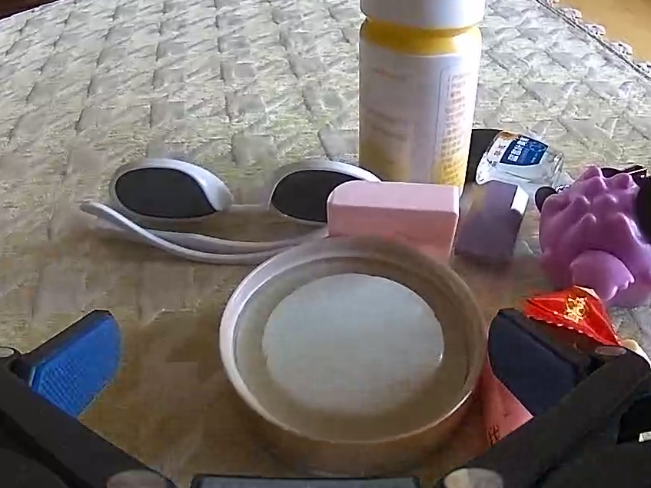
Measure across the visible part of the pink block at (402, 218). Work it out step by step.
Real span: about 4.0 cm
Opposite edges: (327, 213), (456, 223)
Span in the image = sqrt((456 - 327)^2 + (223 - 213)^2) = 129 px
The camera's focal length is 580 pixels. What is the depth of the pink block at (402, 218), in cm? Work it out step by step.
Distance from the camera = focal length * real span / span in the image = 580 * 4.0 / 129 = 18.0 cm
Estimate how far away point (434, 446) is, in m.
0.14
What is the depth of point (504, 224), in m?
0.20
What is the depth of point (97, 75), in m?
0.36
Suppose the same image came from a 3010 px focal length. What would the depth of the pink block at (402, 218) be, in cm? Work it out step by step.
Distance from the camera = focal length * real span / span in the image = 3010 * 4.0 / 129 = 93.3 cm
